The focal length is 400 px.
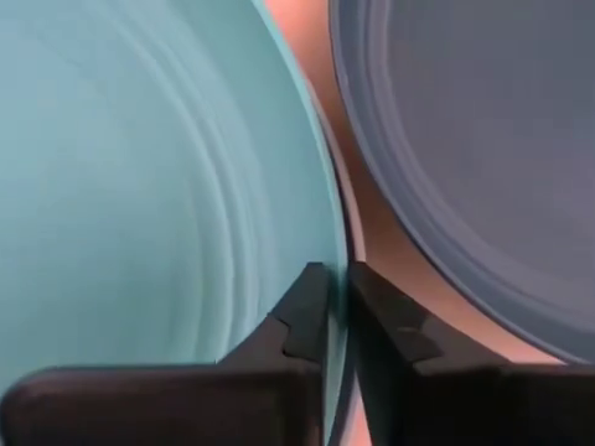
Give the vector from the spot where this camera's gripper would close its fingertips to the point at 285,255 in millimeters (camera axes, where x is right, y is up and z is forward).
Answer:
(-13, 9, 7)

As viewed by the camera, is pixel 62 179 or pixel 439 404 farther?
pixel 62 179

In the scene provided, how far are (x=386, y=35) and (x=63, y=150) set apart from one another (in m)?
0.110

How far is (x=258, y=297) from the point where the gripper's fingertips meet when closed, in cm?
2.3

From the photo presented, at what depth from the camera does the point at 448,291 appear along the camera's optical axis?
133 mm

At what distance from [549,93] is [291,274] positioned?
0.356ft

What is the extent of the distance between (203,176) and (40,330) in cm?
6.7

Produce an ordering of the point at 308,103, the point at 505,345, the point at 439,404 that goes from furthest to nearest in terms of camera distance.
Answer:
the point at 505,345
the point at 308,103
the point at 439,404

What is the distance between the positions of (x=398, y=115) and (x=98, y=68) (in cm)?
9.7

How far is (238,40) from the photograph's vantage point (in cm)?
11.9

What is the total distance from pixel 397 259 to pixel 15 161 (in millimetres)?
123

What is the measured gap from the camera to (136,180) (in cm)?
12.1

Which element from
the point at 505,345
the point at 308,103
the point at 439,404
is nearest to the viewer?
the point at 439,404

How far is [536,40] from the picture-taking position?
0.139m

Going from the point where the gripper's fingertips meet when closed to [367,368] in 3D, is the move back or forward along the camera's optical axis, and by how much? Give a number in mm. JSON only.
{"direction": "back", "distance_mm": 24}

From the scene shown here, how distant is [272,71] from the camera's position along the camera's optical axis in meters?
0.116

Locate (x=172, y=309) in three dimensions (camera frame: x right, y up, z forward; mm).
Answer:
(-37, -26, 119)

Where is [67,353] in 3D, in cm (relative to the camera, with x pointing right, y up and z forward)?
(-6.8, -3.9, 11.8)

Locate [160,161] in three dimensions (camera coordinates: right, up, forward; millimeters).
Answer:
(-42, 19, 122)

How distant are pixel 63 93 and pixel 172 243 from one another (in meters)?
0.058

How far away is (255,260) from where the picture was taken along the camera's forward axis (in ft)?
0.387

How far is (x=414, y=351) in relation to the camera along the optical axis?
0.063 m

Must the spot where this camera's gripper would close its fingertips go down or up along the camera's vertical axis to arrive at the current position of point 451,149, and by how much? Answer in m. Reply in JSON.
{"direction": "up", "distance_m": 0.044}

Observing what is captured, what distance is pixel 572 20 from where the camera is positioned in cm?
14.0

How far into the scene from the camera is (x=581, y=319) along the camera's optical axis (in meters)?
0.124

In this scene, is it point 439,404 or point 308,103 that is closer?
point 439,404
